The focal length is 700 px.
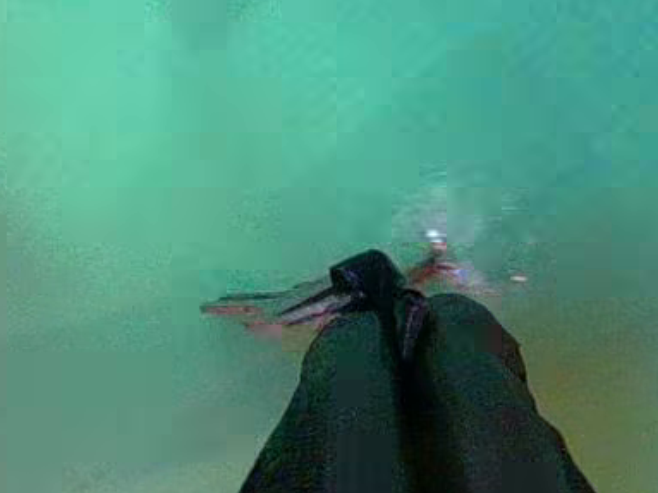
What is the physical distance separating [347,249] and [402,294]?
0.01m

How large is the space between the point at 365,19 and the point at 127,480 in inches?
4.22

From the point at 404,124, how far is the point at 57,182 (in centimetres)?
8.9

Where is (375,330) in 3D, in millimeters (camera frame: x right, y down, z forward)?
(6, 12, 96)

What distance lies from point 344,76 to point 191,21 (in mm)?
38

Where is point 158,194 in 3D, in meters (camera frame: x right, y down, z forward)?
(-0.034, -0.010, 0.141)

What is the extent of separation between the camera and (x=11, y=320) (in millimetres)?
172

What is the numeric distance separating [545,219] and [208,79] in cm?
6.9

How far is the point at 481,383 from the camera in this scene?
8.1 cm

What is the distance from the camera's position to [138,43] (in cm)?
14.3

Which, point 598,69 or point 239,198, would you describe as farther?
point 239,198

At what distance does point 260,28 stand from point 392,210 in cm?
4.3

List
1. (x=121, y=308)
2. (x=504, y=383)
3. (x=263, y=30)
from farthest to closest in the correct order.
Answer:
(x=121, y=308), (x=263, y=30), (x=504, y=383)

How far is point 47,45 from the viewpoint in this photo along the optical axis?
16.0cm

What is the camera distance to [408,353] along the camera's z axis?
9.4 centimetres

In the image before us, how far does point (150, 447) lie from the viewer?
14.6 cm

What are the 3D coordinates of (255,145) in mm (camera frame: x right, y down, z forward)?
(-13, -18, 126)

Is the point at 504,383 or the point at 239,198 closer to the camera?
the point at 504,383

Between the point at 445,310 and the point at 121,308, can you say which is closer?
the point at 445,310

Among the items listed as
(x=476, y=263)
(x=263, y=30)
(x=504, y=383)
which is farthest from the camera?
(x=263, y=30)

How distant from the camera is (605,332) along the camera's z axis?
0.09m

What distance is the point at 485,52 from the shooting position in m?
0.10

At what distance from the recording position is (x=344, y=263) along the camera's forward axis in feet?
0.38
